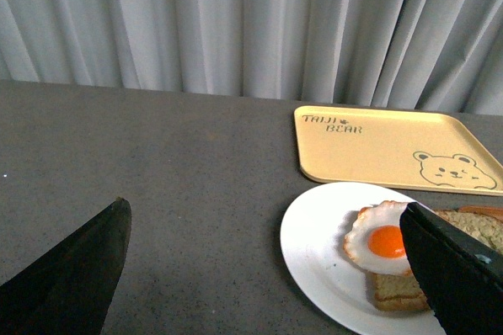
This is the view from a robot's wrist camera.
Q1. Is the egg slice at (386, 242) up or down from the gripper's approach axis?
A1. down

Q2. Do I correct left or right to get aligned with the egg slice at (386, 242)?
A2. right

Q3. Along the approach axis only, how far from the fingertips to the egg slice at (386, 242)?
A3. 169 millimeters

